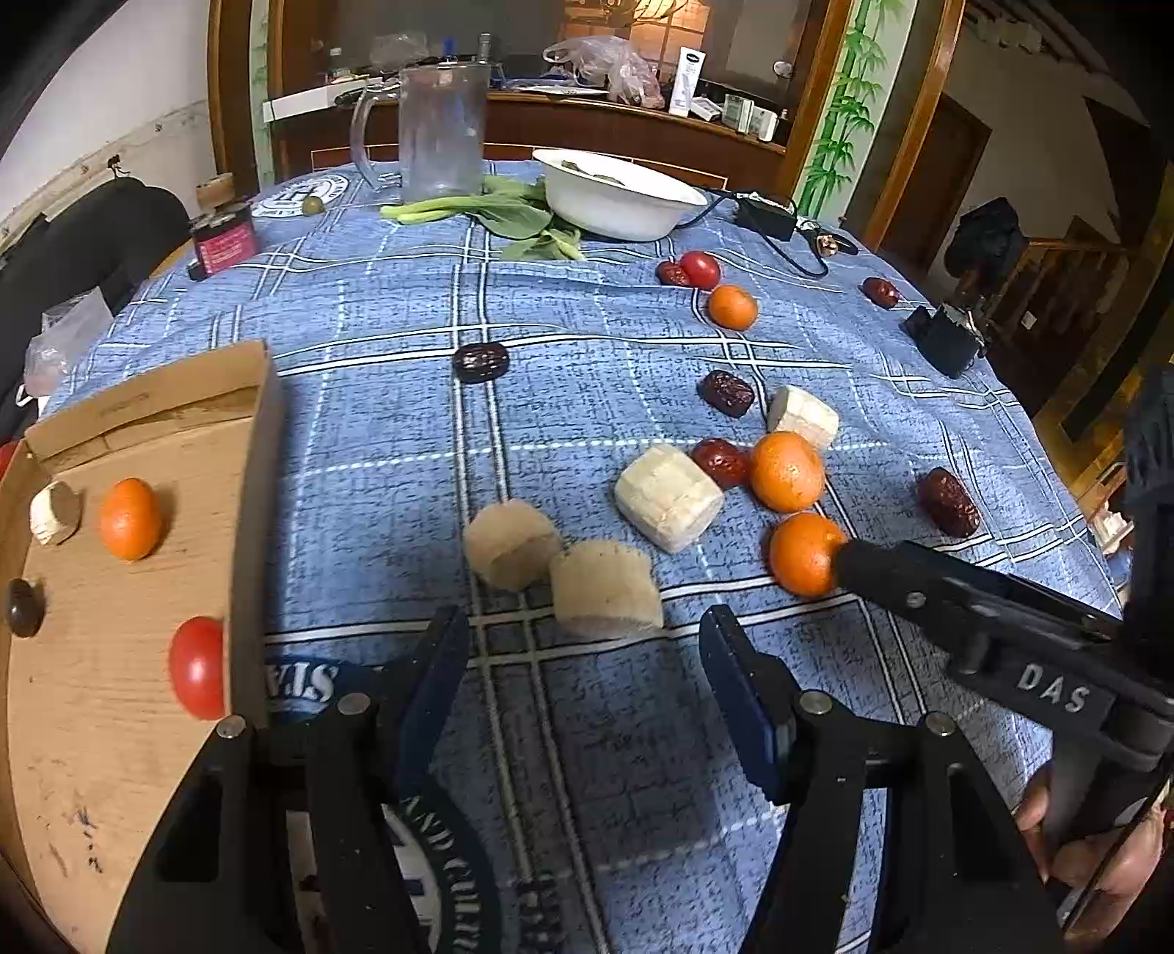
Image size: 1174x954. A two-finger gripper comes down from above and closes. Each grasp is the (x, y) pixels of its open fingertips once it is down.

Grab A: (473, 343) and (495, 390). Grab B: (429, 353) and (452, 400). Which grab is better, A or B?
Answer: A

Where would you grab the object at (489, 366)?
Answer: [[419, 374], [539, 357]]

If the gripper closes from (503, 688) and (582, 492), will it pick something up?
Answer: Yes

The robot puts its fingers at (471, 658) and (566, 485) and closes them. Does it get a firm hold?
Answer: Yes

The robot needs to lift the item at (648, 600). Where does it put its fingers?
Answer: [[526, 654], [588, 528]]

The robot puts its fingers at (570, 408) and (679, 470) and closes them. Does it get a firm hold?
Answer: No

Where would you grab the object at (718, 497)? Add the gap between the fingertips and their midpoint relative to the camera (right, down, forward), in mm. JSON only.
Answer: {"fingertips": [[594, 446], [734, 587]], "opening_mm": 77, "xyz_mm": [28, 7, 166]}

